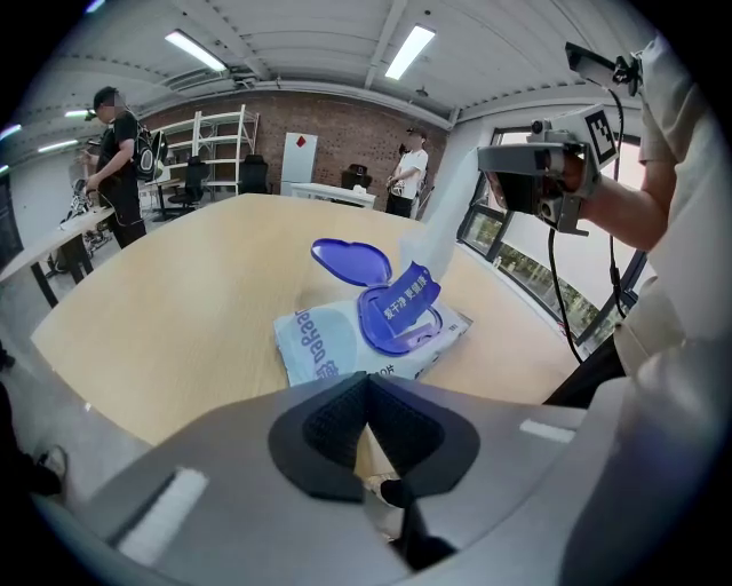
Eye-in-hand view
Input: Need depth of pixel column 231, row 329 from the camera.
Output: 15 cm
Input: Estimate the true distance between pixel column 464, row 349 and pixel column 448, row 140.
Output: 468 cm
Input: Could you check which is nearer to the camera, pixel column 252, row 156 or pixel column 448, row 140?
Output: pixel column 252, row 156
Input: How far away does pixel column 215, row 232 sit from the point where this was shot?
Output: 32 cm
Input: Find the distance between pixel column 383, row 180 and the camera.
Output: 345 cm
Input: If you stretched a string from pixel column 252, row 156 straight to pixel column 383, row 180, how long would it be?
Output: 272 cm
Input: Work out how far pixel column 464, row 349 is from the camera's viewpoint.
Output: 20 cm
